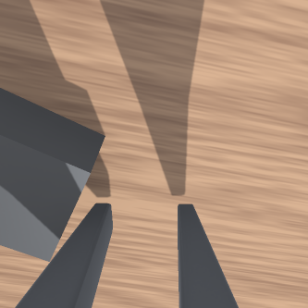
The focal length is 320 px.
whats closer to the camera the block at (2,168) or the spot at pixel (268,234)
Closer: the block at (2,168)

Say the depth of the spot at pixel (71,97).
Somewhere near 11.3 cm.

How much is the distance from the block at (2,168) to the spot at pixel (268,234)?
About 10.9 cm, straight-line.

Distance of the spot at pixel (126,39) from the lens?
I'd say 10.5 cm.

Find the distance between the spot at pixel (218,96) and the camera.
I'd say 11.2 cm.

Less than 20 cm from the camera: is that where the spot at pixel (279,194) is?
Yep

